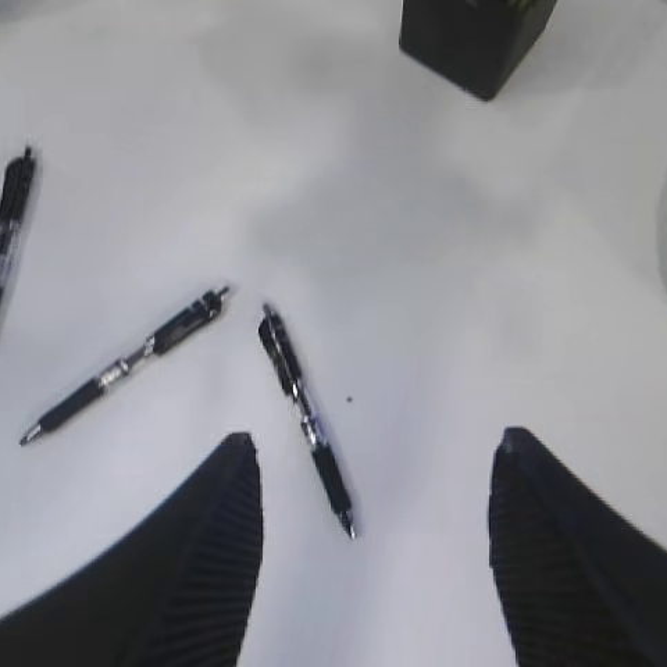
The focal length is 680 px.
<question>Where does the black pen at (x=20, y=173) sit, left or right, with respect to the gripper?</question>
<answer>left</answer>
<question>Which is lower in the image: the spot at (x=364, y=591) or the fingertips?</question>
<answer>the spot at (x=364, y=591)</answer>
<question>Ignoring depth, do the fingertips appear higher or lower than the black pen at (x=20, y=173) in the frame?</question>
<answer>lower</answer>
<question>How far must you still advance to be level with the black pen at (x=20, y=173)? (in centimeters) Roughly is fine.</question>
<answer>33 centimeters</answer>
